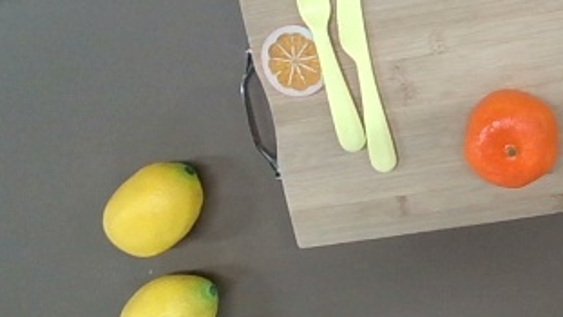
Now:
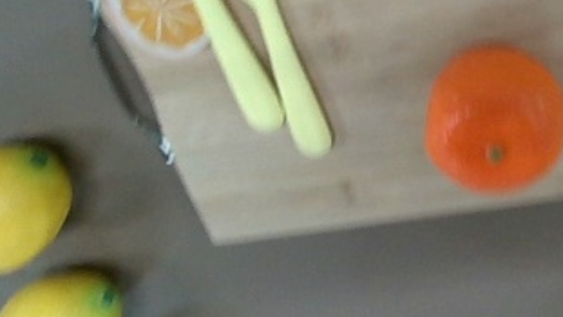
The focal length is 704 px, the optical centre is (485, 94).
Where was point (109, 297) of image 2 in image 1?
[213, 291]
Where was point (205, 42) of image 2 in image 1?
[320, 85]
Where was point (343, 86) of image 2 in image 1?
[407, 120]
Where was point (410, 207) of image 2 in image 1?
[447, 218]
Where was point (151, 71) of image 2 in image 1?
[279, 107]
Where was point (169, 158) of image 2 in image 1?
[279, 175]
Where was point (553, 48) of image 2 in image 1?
[550, 95]
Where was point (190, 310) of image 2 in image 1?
[267, 316]
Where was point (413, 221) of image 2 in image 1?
[448, 236]
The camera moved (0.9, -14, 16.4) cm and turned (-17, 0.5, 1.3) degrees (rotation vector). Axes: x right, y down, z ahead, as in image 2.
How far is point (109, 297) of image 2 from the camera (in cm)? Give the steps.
Match in image 1: (213, 291)
Lens distortion: small
With the camera's turn undone = (213, 291) rotated by (17, -0.5, -1.3) degrees = (218, 83)
Parallax in y = 83 - 297 = -214 px
Pixels from centre = 83 - 94 = -11 px
Depth = (focal length * move down - pixels from centre * move ahead) / parallax = (704 * (-14) - (-11) * 16.4) / (-214) = (-9856 - (-180.4)) / (-214) = -9675.6 / (-214) = 45.2 cm
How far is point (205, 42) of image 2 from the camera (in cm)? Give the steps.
Match in image 1: (320, 85)
Lens distortion: small
With the camera's turn undone = (320, 85) rotated by (17, -0.5, -1.3) degrees = (303, -127)
Parallax in y = -127 - 42 = -169 px
Pixels from centre = -127 - 94 = -221 px
Depth = (focal length * move down - pixels from centre * move ahead) / parallax = (704 * (-14) - (-221) * 16.4) / (-169) = (-9856 - (-3624.4)) / (-169) = -6231.6 / (-169) = 36.9 cm
